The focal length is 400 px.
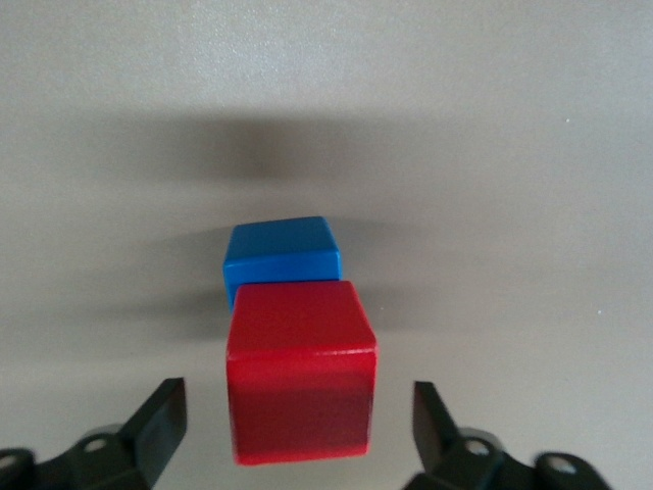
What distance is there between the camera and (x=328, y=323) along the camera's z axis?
13.9 centimetres

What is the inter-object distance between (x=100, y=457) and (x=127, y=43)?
6.33 inches

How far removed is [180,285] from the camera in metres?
0.21

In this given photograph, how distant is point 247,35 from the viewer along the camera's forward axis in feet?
0.57

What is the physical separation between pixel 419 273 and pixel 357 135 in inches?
3.44

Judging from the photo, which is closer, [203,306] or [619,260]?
[203,306]

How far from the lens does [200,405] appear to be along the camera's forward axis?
0.796ft

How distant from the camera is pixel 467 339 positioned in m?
0.25

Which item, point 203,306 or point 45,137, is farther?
point 203,306

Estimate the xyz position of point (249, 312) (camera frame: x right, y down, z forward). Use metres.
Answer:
(-0.029, 0.024, 0.146)

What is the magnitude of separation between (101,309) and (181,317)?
0.04 meters

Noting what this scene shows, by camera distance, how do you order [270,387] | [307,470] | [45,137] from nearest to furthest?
[270,387]
[45,137]
[307,470]

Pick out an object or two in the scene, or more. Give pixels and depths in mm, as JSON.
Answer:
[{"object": "red block", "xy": [300, 374], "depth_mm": 126}]

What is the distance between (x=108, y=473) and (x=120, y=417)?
0.17 meters

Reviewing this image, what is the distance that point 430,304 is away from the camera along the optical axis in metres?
0.24

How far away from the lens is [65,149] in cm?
18.1

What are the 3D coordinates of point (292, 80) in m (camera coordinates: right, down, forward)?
(-0.017, -0.078, 0.184)

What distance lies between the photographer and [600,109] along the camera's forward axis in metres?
0.21
